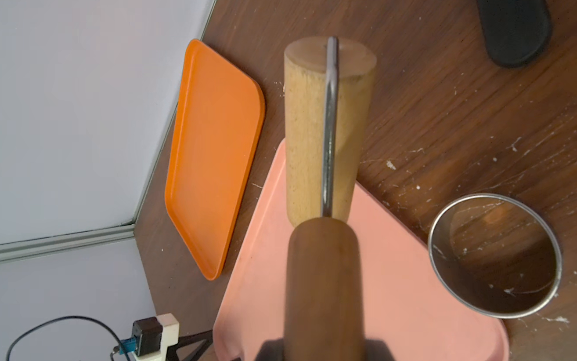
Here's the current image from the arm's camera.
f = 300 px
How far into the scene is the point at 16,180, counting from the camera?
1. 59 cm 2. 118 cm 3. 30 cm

1. 59 cm

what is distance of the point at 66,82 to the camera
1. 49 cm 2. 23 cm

1. 49 cm

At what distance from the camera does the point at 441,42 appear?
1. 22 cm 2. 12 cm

1. 22 cm

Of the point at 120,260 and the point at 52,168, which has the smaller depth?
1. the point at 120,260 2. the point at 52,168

2. the point at 52,168

